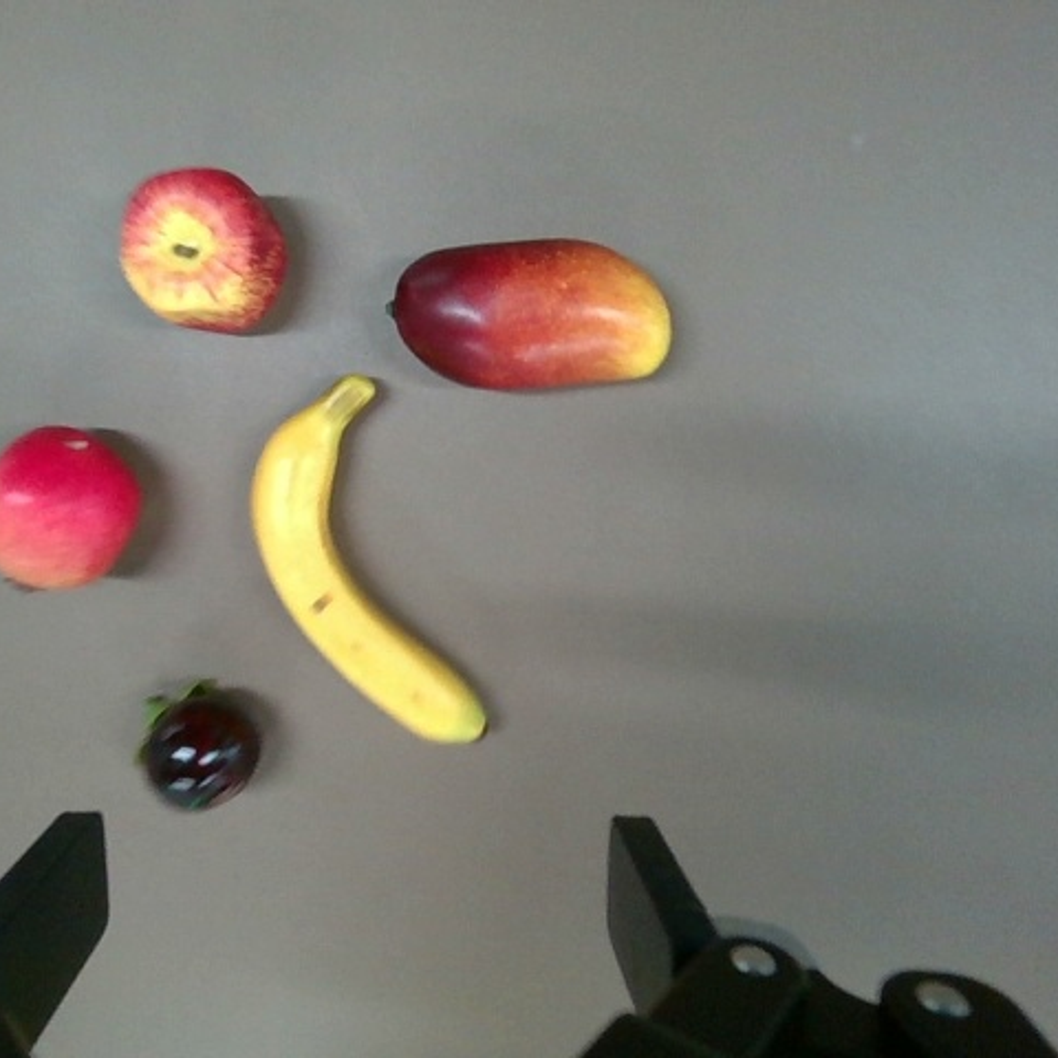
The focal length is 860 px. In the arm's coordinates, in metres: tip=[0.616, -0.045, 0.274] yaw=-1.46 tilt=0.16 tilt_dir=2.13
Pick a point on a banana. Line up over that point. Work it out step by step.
Banana: pixel (305, 552)
Going straight down, the gripper lands at: (467, 574)
Gap right in the picture ≈ -0.076 m
Gap up in the picture ≈ 0.016 m
Picture right, in the arm's axes = (cos(yaw), sin(yaw)) = (cos(-1.46), sin(-1.46)) = (0.111, -0.994)
Picture up, in the arm's axes = (-sin(yaw), cos(yaw)) = (0.994, 0.111)
Move = gap right * picture right + gap up * picture up = -0.076 * (0.111, -0.994) + 0.016 * (0.994, 0.111) = (0.007, 0.077) m
New position = tip + move = (0.616, -0.045) + (0.007, 0.077) = (0.623, 0.032) m
Distance to move = sqrt(0.007^2 + 0.077^2) = 0.077 m
Lined up already (within 0.02 m)? 0.077 >= 0.02, so no
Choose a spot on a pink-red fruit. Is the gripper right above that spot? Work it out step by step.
Pink-red fruit: pixel (58, 508)
Going straight down, the gripper lands at: (467, 574)
Gap right in the picture ≈ -0.187 m
Gap up in the picture ≈ 0.041 m
Picture right, in the arm's axes = (cos(yaw), sin(yaw)) = (cos(-1.46), sin(-1.46)) = (0.111, -0.994)
Picture up, in the arm's axes = (-sin(yaw), cos(yaw)) = (0.994, 0.111)
Move = gap right * picture right + gap up * picture up = -0.187 * (0.111, -0.994) + 0.041 * (0.994, 0.111) = (0.020, 0.190) m
New position = tip + move = (0.616, -0.045) + (0.020, 0.190) = (0.636, 0.145) m
Distance to move = sqrt(0.020^2 + 0.190^2) = 0.191 m
Lined up (within 0.02 m)? 0.191 >= 0.02, so no
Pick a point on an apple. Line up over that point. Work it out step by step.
Apple: pixel (206, 247)
Going straight down, the gripper lands at: (467, 574)
Gap right in the picture ≈ -0.106 m
Gap up in the picture ≈ 0.155 m
Picture right, in the arm's axes = (cos(yaw), sin(yaw)) = (cos(-1.46), sin(-1.46)) = (0.111, -0.994)
Picture up, in the arm's axes = (-sin(yaw), cos(yaw)) = (0.994, 0.111)
Move = gap right * picture right + gap up * picture up = -0.106 * (0.111, -0.994) + 0.155 * (0.994, 0.111) = (0.142, 0.123) m
New position = tip + move = (0.616, -0.045) + (0.142, 0.123) = (0.758, 0.078) m
Distance to move = sqrt(0.142^2 + 0.123^2) = 0.188 m
Lined up already (within 0.02 m)? 0.188 >= 0.02, so no
